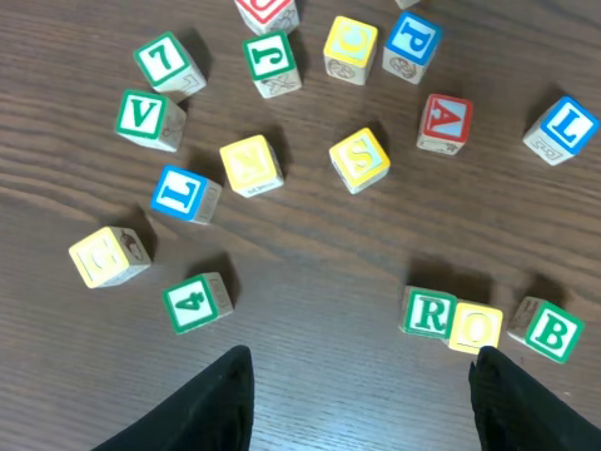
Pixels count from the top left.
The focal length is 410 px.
In this photo, the way the yellow-topped cube near x=110, y=257 must go, left or right, to reach the yellow-faced block near x=477, y=318 is right.
To reach the yellow cube near x=247, y=155, the yellow-topped cube near x=110, y=257 would have to move horizontally in the image, toward the right.
The side of the image the green-lettered cube near x=197, y=300 must move toward to reach the yellow-faced block near x=477, y=318 is the right.
The answer for where the yellow-topped cube near x=110, y=257 is vertically in the image relative to the yellow cube near x=247, y=155 is down.
